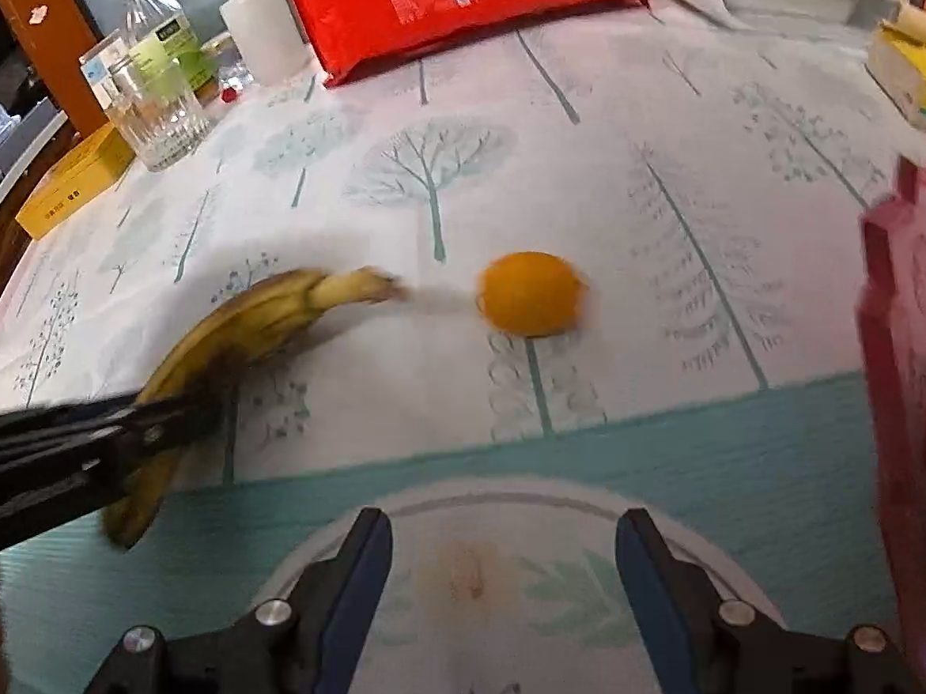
Towing the jar and the orange located at [531, 292] away from the lens together, is the orange located at [531, 292] the trailing one?
yes
If the photo is cropped starting at the upper edge, would the jar be removed before the orange located at [531, 292]?
yes
If the orange located at [531, 292] and the jar were towed in a line straight toward the camera, would the jar be in front?
no
Reading the objects left to right like words in a sentence, does the orange located at [531, 292] come before or after the jar?
after
If you walked around to the far side and faced the camera, would the orange located at [531, 292] be on your left or right relative to the jar?
left
